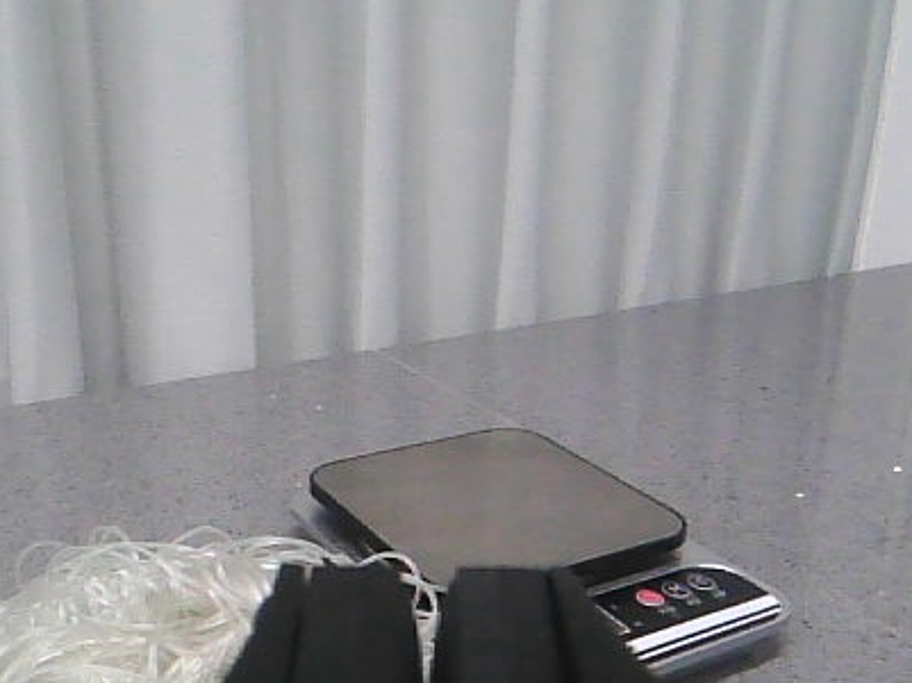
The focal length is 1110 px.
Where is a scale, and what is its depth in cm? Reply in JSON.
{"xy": [674, 620], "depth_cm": 44.9}
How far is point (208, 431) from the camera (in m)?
0.700
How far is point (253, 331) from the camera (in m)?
0.809
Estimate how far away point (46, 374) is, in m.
0.736
